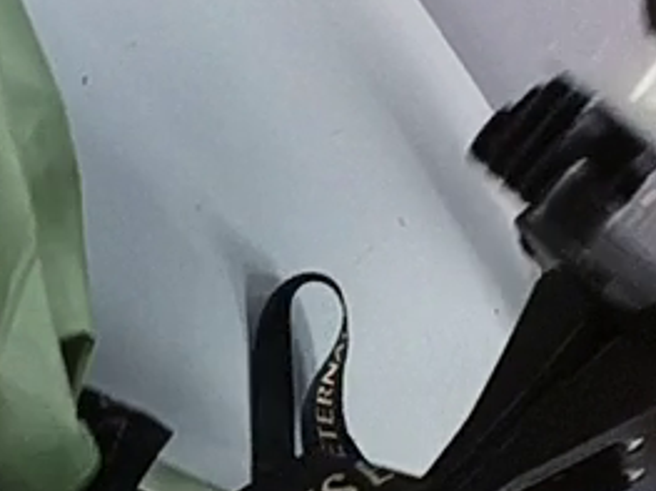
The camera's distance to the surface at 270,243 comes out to 38.0 cm.
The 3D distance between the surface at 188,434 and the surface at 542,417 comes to 14.1 cm.
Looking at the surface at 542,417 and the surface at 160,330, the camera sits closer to the surface at 542,417.
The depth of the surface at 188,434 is 30.1 cm.
